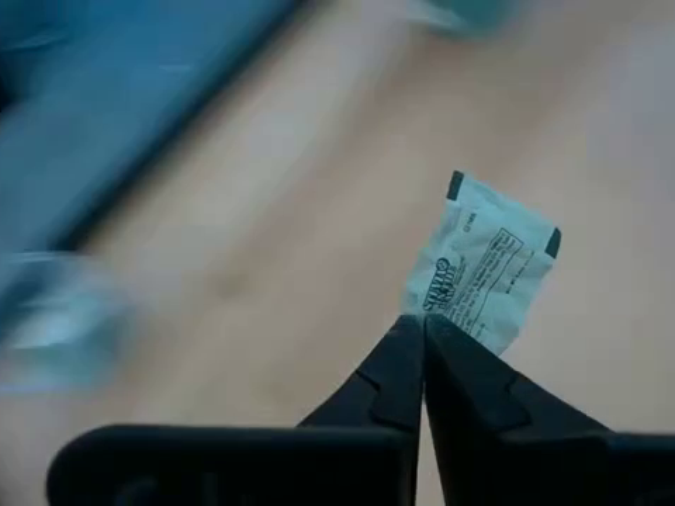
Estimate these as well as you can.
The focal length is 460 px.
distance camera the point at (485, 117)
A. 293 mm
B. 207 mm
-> A
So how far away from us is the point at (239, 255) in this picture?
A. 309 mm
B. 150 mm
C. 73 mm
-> A
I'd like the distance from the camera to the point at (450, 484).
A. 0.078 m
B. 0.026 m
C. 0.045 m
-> A
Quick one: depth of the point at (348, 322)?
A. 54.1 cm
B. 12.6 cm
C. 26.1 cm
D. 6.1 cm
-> C
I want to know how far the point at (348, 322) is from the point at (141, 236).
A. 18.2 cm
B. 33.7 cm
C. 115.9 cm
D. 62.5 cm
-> A
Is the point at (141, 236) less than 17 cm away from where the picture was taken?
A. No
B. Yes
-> A
